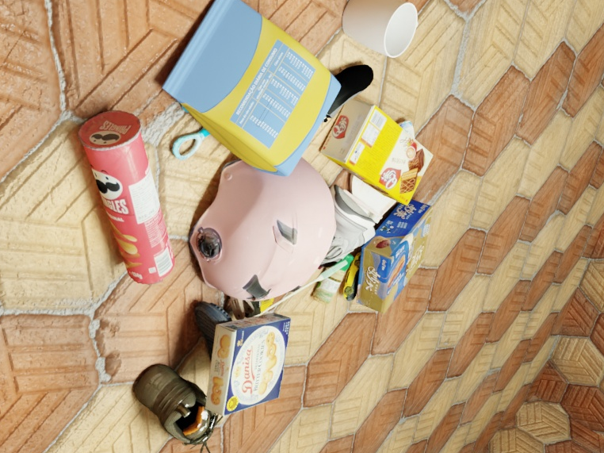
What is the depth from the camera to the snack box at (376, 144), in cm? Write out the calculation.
Edge pixels: (334, 119), (422, 176)
Actual span across the line of sight ≈ 18.7 cm
Apparent span = sqrt((422 - 334)^2 + (176 - 119)^2) = 105 px
Focal length ≈ 730 px
Depth = focal length * actual span / apparent span = 730 * 18.7 / 105 = 130.0 cm
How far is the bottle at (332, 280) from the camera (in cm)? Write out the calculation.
Edge pixels: (351, 254), (318, 300)
Actual span across the line of sight ≈ 11.2 cm
Apparent span = sqrt((351 - 318)^2 + (300 - 254)^2) = 57 px
Depth = focal length * actual span / apparent span = 730 * 11.2 / 57 = 143.4 cm
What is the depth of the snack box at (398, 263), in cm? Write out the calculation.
Edge pixels: (429, 205), (360, 303)
Actual span across the line of sight ≈ 25.0 cm
Apparent span = sqrt((429 - 360)^2 + (303 - 205)^2) = 120 px
Depth = focal length * actual span / apparent span = 730 * 25.0 / 120 = 152.1 cm
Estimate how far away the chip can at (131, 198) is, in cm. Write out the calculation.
Edge pixels: (103, 112), (161, 280)
Actual span across the line of sight ≈ 22.4 cm
Apparent span = sqrt((161 - 103)^2 + (280 - 112)^2) = 178 px
Depth = focal length * actual span / apparent span = 730 * 22.4 / 178 = 91.9 cm
